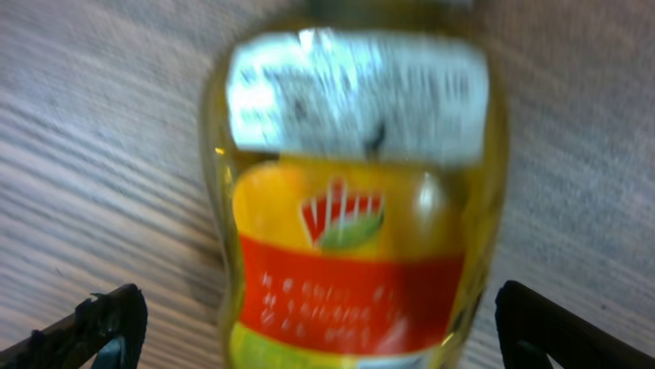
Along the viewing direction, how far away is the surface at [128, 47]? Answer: 8.7 centimeters
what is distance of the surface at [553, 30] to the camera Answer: 8.0 centimeters
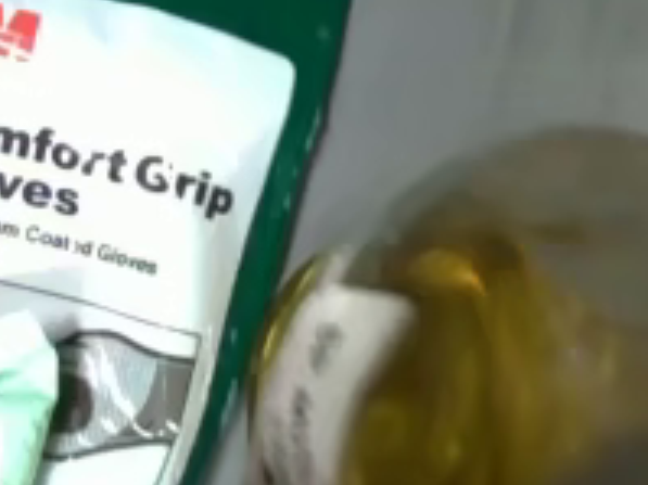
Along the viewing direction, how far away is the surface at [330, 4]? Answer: 18.4 centimeters
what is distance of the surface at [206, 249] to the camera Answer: 17.1 centimeters
